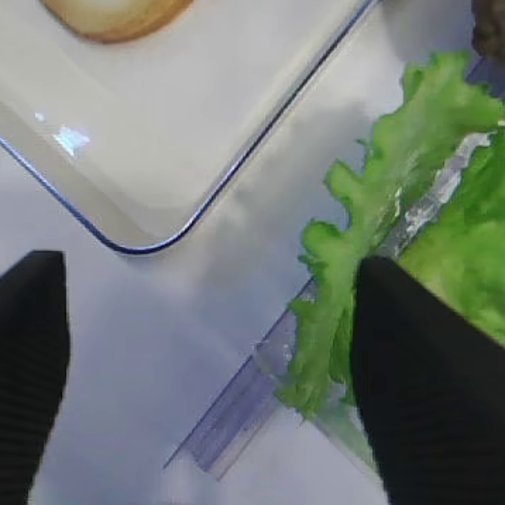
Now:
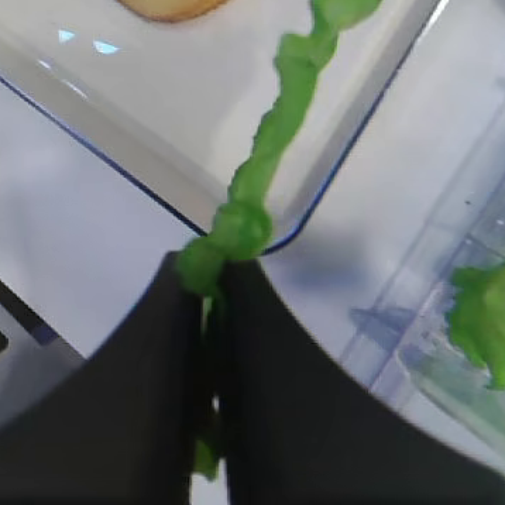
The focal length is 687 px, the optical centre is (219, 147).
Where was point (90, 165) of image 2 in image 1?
[3, 171]
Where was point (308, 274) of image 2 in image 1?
[194, 291]
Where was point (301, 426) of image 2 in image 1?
on the gripper
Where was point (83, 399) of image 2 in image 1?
on the gripper
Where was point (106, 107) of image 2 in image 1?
[29, 118]
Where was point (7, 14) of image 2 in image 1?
out of view
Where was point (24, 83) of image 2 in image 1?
out of view
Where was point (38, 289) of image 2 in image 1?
out of view
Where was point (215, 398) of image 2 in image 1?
on the gripper
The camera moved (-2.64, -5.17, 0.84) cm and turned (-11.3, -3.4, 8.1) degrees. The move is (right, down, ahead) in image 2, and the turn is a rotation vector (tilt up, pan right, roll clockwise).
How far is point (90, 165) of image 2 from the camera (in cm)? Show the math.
In image 1: (3, 171)
Lens distortion: small
Corrected for the turn = (3, 171) rotated by (11.3, 3.4, -8.1) degrees = (41, 63)
Disparity in y = 63 − 165 = -102 px
Pixels from centre = 63 − 147 = -84 px
Depth = (focal length × move down − pixels from centre × move ahead) / disparity = (687 × (-5.17) − (-84) × 0.84) / (-102) = (-3551.79 − (-70.56)) / (-102) = -3481.23 / (-102) = 34.1 cm
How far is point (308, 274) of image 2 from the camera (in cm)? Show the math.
In image 1: (194, 291)
Lens distortion: small
Corrected for the turn = (194, 291) rotated by (11.3, 3.4, -8.1) degrees = (246, 153)
Disparity in y = 153 − 274 = -121 px
Pixels from centre = 153 − 147 = 6 px
Depth = (focal length × move down − pixels from centre × move ahead) / disparity = (687 × (-5.17) − 6 × 0.84) / (-121) = (-3551.79 − 5.04) / (-121) = -3556.83 / (-121) = 29.4 cm
